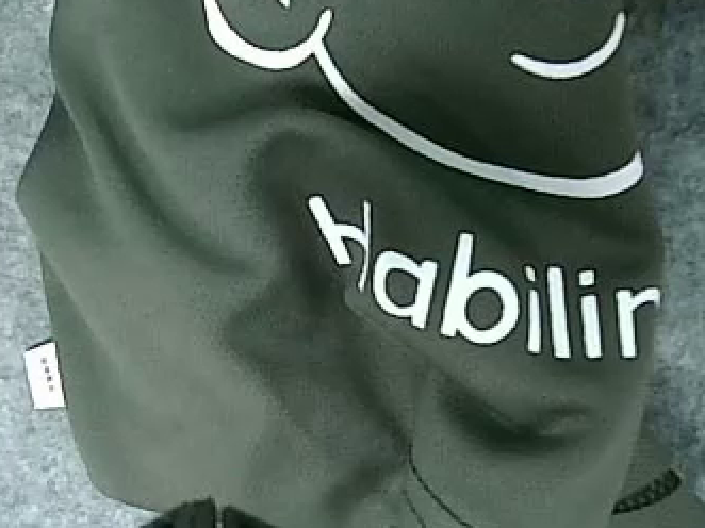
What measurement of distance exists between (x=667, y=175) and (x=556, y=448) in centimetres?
5.9

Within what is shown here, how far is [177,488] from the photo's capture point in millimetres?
177

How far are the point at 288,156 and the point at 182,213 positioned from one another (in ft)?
0.065

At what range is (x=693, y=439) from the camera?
7.97 inches

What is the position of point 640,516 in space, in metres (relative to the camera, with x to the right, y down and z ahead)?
(0.055, 0.049, 0.190)

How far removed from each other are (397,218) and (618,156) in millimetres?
35

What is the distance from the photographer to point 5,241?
0.585 ft

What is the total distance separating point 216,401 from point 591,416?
0.205ft

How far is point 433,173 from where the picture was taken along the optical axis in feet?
0.514

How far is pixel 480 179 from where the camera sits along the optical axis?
15.7cm

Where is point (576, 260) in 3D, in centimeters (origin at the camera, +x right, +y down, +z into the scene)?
(3.5, 0.0, 15.8)

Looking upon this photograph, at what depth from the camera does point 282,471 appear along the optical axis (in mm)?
171

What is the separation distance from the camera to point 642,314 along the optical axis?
159mm

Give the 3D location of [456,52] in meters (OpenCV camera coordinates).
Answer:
(0.015, -0.031, 0.150)

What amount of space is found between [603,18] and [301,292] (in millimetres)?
62

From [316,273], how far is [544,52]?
0.049 m

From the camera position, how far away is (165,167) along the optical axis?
0.157 m

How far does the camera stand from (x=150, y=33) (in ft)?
0.513
